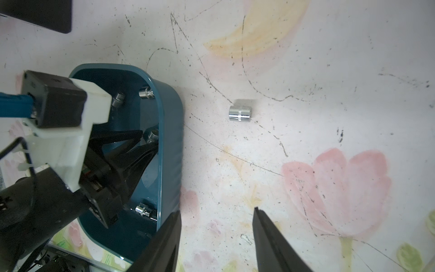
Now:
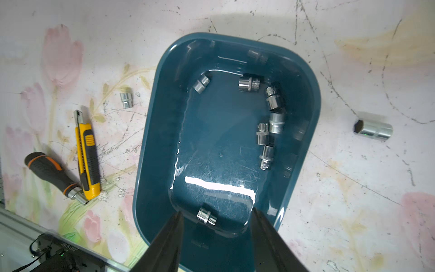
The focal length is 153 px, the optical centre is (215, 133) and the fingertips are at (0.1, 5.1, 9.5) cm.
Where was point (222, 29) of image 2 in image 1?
[126, 51]
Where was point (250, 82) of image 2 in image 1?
[146, 92]
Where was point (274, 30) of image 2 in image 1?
[161, 44]
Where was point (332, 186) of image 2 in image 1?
[229, 168]
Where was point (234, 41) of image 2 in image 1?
[101, 67]
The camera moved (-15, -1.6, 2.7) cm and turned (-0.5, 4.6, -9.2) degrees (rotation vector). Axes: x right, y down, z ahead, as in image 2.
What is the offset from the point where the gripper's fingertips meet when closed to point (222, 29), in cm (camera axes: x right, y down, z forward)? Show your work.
In image 1: (126, 51)
Lens distortion: small
Corrected for the turn = (126, 51) rotated by (0.5, -4.6, 9.2) degrees = (124, 30)
Shift in x = 124 − 222 = -98 px
Pixels from centre = 124 − 215 = -91 px
Depth = (focal length × move right − pixels from centre × move ahead) / shift = (153 × (-15) − (-91) × 2.7) / (-98) = (-2295 − (-245.7)) / (-98) = -2049.3 / (-98) = 20.9 cm
Right of the camera ≈ 1.0 cm
Down from the camera ≈ -13.2 cm
From the fingertips = (right, down, depth) − fingertips = (1.0, -13.2, 20.9) − (0.1, 5.1, 9.5) = (0.9, -18.3, 11.4) cm
Between the fingers? no
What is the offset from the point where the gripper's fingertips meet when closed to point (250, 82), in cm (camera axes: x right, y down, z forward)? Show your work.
In image 1: (146, 92)
Lens distortion: small
Corrected for the turn = (146, 92) rotated by (0.5, -4.6, 9.2) degrees = (138, 77)
Shift in x = 138 − 250 = -112 px
Pixels from centre = 138 − 215 = -77 px
Depth = (focal length × move right − pixels from centre × move ahead) / shift = (153 × (-15) − (-77) × 2.7) / (-112) = (-2295 − (-207.9)) / (-112) = -2087.1 / (-112) = 18.6 cm
Right of the camera ≈ 4.4 cm
Down from the camera ≈ -5.8 cm
From the fingertips = (right, down, depth) − fingertips = (4.4, -5.8, 18.6) − (0.1, 5.1, 9.5) = (4.3, -10.9, 9.1) cm
Between the fingers? no
